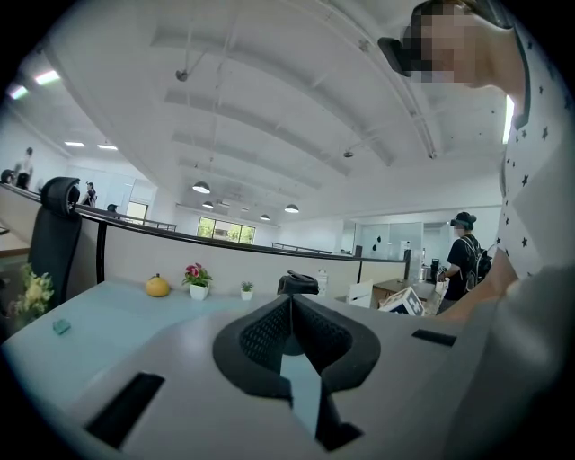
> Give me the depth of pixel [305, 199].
589.7 centimetres
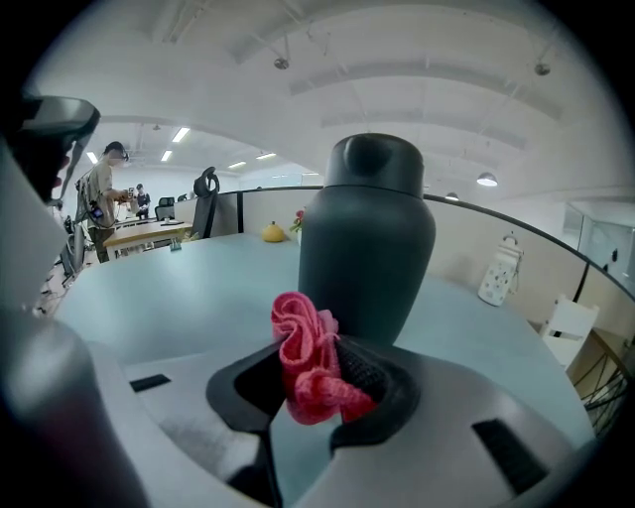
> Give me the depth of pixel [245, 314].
20.7 centimetres
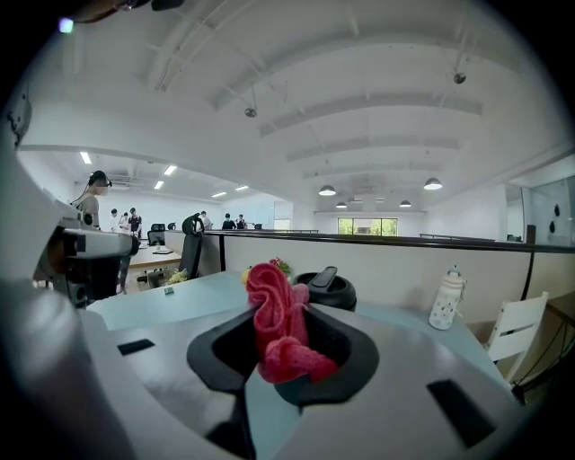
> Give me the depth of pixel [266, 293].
9.1 centimetres
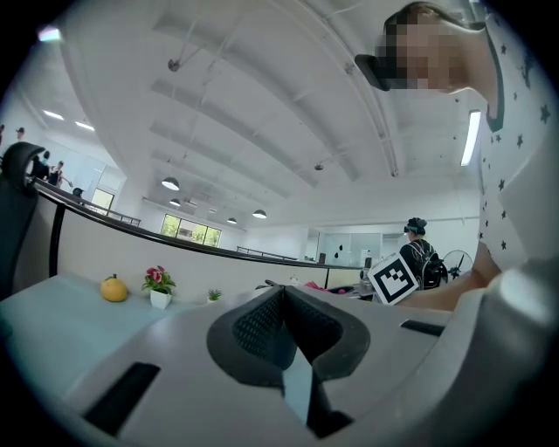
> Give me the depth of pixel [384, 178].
320.6 centimetres
